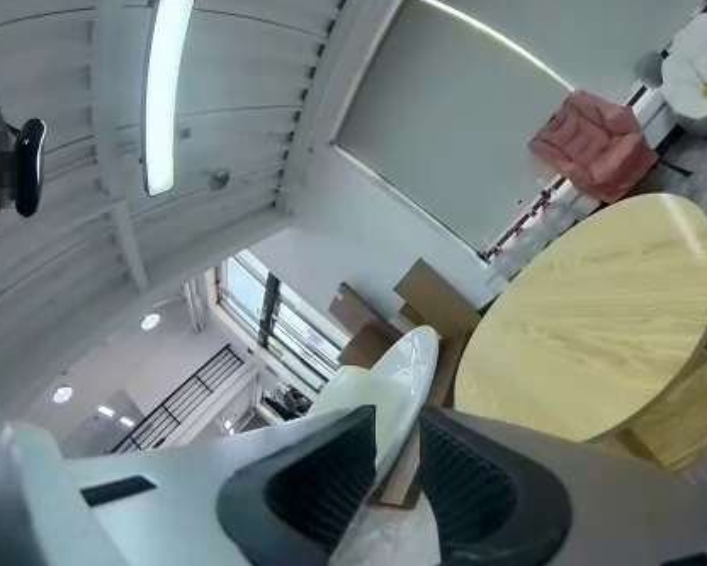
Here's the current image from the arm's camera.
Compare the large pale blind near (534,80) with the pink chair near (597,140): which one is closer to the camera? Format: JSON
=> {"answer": "pink chair"}
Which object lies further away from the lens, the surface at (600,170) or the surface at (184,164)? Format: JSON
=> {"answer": "surface at (184,164)"}
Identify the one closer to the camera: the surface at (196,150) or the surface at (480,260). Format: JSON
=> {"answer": "surface at (196,150)"}
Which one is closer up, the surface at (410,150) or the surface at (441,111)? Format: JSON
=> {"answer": "surface at (441,111)"}
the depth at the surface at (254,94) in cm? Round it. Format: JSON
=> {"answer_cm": 184}
